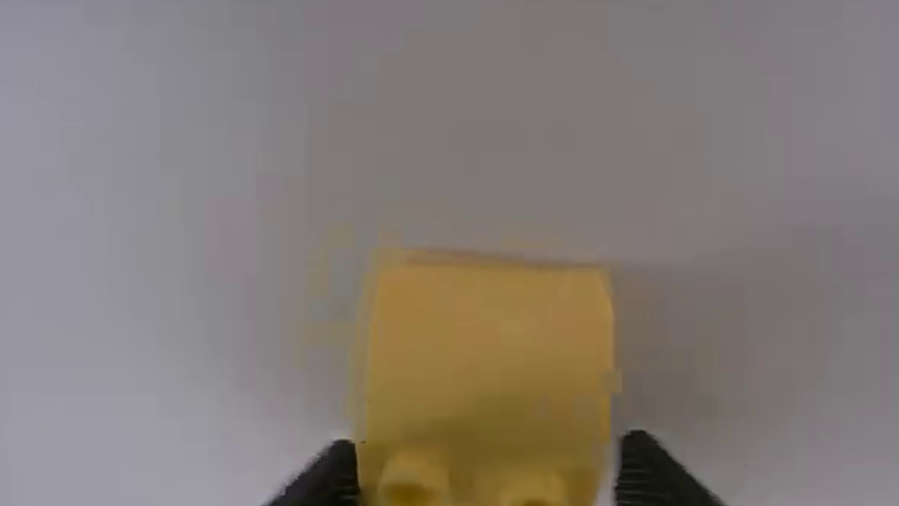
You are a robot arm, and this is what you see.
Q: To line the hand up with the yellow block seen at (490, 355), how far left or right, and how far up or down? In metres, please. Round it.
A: Shift it 0.00 metres left and 0.03 metres up.
